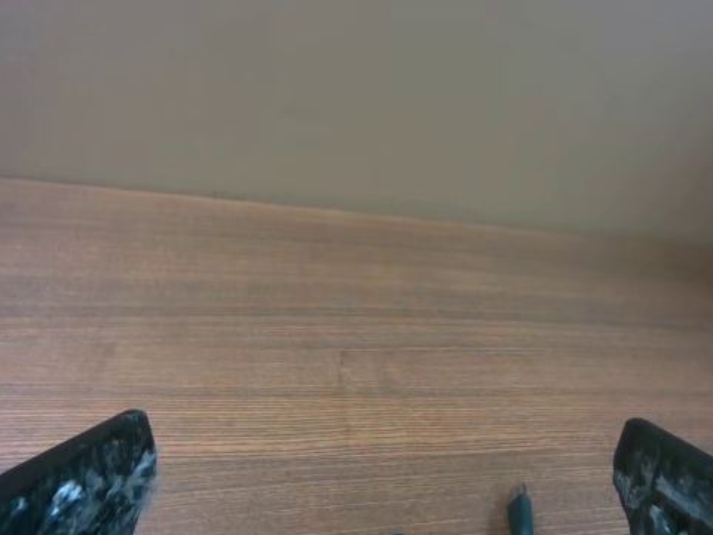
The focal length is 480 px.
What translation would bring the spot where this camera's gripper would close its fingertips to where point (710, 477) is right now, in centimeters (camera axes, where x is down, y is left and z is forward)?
(-0.3, -4.5, -3.0)

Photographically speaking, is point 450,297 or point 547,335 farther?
point 450,297

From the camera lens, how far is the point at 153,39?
0.519 m

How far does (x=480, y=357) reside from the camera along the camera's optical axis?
0.411 metres

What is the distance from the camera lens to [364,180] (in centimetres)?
63.3

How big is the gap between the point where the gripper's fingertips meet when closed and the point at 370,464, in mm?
223

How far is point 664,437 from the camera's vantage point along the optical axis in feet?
0.255

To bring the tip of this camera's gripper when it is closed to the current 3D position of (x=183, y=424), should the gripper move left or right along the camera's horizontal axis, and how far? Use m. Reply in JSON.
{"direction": "left", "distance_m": 0.114}

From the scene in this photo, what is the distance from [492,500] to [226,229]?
1.254 feet

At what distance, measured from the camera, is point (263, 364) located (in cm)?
36.4

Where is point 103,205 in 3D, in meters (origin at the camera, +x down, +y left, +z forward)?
(-0.067, 0.273, 0.538)

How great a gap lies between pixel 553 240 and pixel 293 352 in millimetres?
453

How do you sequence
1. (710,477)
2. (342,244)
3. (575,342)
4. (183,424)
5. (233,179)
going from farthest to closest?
(233,179)
(342,244)
(575,342)
(183,424)
(710,477)

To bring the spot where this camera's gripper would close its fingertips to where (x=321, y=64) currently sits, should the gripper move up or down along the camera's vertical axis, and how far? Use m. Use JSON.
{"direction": "up", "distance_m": 0.266}

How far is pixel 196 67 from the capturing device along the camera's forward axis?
0.539m

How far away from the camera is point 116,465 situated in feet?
0.279

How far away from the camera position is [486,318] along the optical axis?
0.464 m

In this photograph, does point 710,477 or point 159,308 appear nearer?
point 710,477

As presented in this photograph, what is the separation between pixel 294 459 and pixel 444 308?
0.229 m

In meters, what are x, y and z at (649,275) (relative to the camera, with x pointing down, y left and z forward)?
(0.011, -0.399, 0.624)

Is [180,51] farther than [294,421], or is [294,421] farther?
[180,51]

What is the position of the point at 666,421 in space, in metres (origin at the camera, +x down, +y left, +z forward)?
(0.126, -0.254, 0.374)

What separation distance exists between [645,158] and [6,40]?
793mm

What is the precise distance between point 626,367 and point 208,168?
1.669 ft

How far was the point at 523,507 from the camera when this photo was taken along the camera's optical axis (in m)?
0.282

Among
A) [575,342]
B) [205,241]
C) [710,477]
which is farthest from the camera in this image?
[205,241]

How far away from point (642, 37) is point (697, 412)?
46.8 cm
